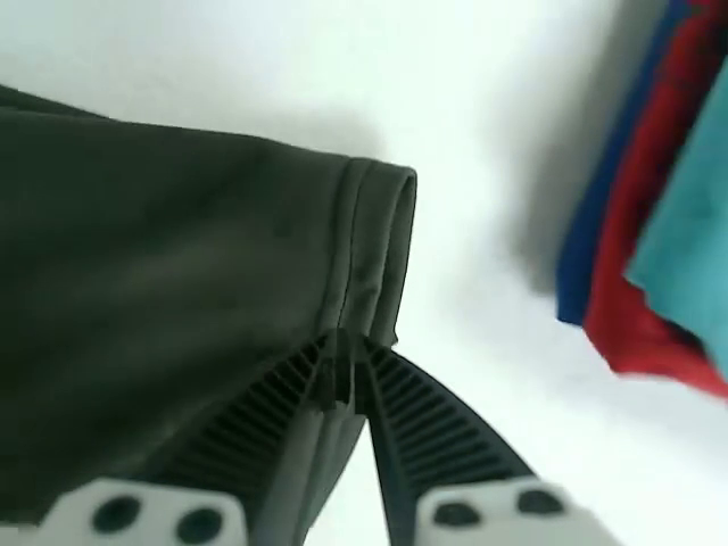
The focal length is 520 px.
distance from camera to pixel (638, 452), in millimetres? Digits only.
197
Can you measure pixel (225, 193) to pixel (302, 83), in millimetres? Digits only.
43
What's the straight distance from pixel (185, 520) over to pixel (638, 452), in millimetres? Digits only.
185
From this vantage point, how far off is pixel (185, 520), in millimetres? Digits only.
71
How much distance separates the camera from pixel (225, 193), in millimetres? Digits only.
165
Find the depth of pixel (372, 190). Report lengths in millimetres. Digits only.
156
